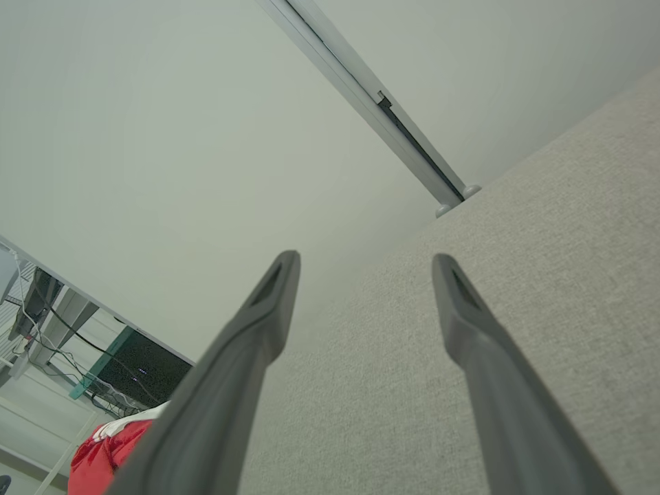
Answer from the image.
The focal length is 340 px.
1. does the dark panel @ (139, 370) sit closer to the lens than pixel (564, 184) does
No
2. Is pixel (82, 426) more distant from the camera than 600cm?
No
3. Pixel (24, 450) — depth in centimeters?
243.2cm
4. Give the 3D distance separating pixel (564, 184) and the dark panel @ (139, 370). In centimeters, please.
233.7cm
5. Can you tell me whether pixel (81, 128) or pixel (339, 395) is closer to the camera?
Pixel (339, 395)
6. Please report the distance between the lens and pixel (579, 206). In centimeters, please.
23.3cm
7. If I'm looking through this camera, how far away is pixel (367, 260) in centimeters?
80.4cm
